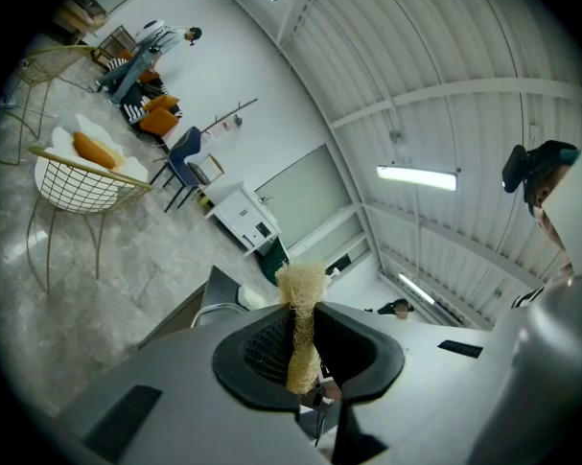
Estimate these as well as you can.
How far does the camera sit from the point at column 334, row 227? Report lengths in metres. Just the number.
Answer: 3.440
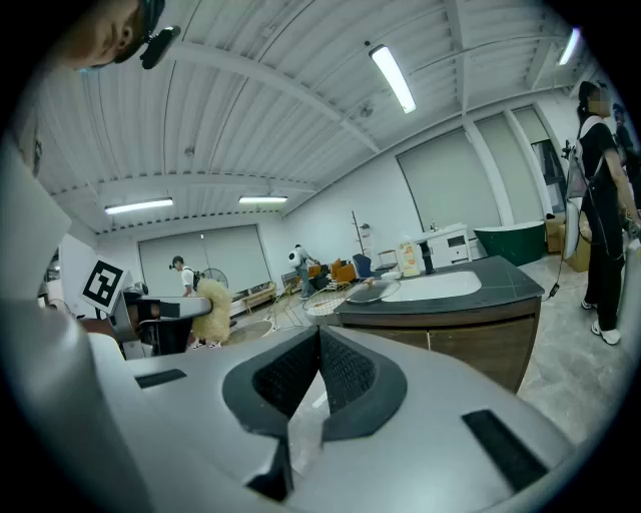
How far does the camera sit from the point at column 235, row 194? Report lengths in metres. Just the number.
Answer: 3.199
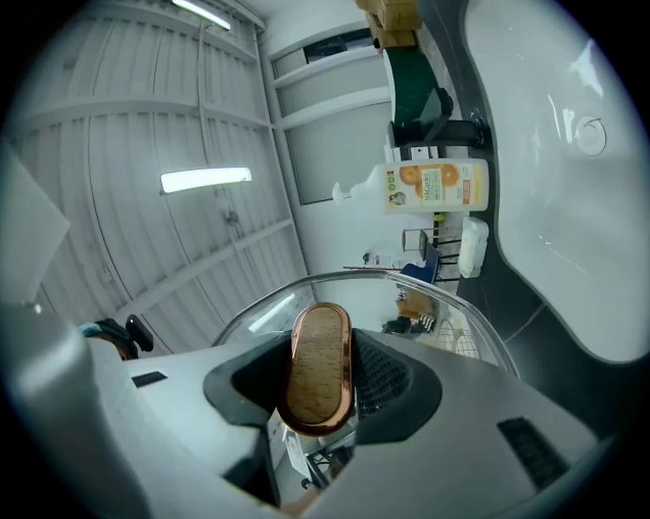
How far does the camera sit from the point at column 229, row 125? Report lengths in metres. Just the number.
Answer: 1.708
